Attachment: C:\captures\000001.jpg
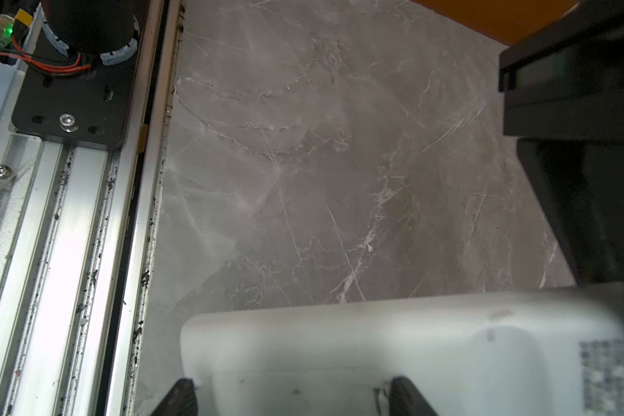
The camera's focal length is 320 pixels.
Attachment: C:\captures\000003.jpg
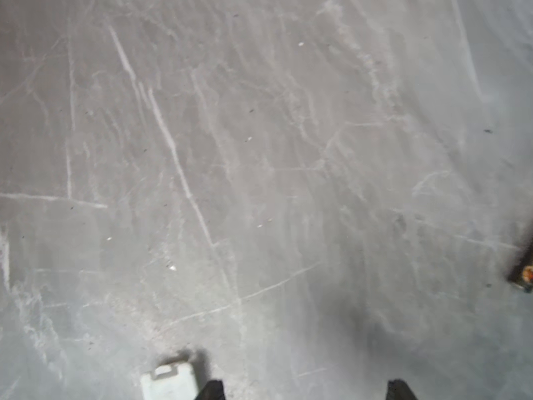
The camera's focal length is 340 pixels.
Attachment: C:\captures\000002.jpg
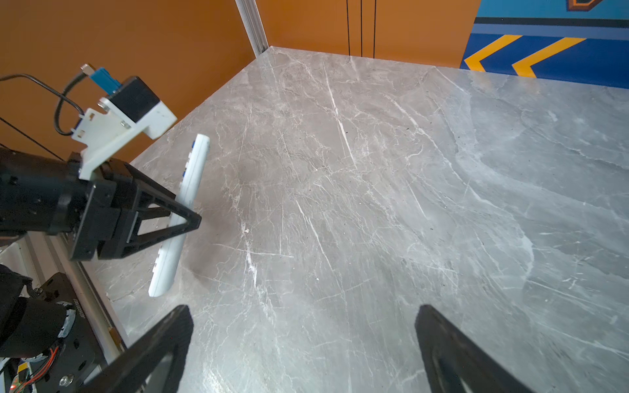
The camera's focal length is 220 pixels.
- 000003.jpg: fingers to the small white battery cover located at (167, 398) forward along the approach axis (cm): 3.7
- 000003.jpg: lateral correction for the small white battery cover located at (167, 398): left
